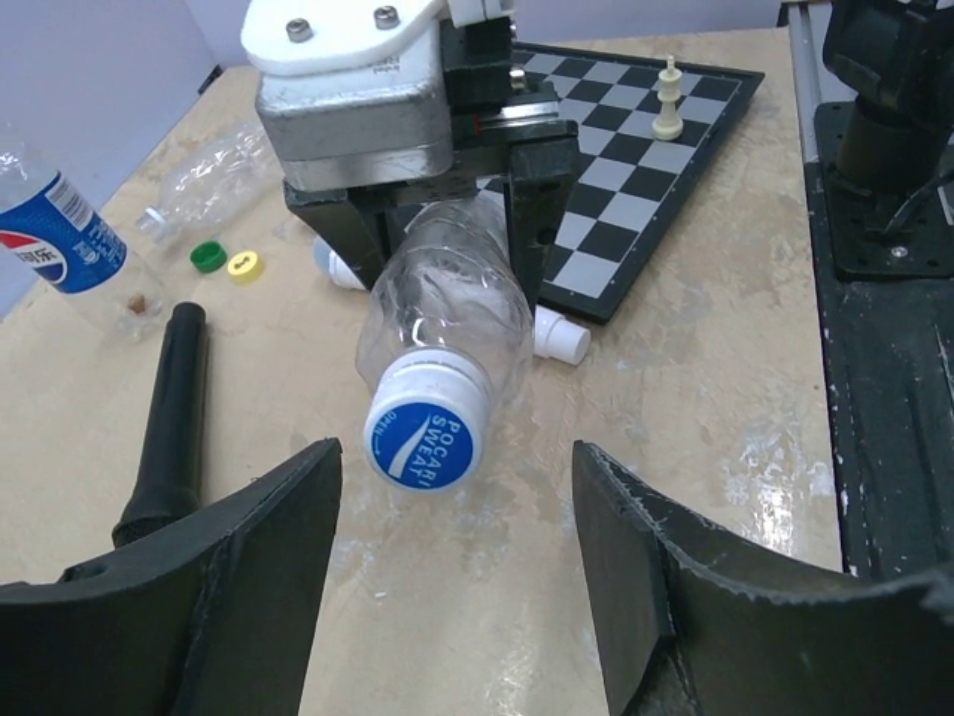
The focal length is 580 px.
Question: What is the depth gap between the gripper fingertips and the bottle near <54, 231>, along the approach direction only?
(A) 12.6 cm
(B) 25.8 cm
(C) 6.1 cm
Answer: (B)

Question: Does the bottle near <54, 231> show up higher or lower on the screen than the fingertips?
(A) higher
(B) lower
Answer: (A)

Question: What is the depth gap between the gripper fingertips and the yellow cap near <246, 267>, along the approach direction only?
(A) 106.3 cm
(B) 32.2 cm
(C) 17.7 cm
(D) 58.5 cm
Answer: (B)

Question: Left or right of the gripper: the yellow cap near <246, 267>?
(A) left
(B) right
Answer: (A)

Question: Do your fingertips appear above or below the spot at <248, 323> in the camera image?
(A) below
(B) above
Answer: (A)

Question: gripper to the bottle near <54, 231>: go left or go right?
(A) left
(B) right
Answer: (A)

